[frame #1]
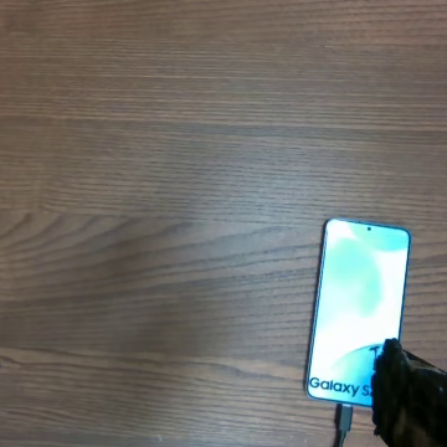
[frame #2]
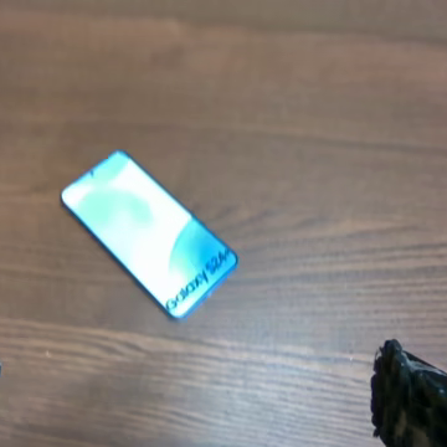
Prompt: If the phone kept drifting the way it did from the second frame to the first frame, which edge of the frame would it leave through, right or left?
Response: Right.

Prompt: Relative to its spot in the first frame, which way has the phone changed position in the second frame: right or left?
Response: Left.

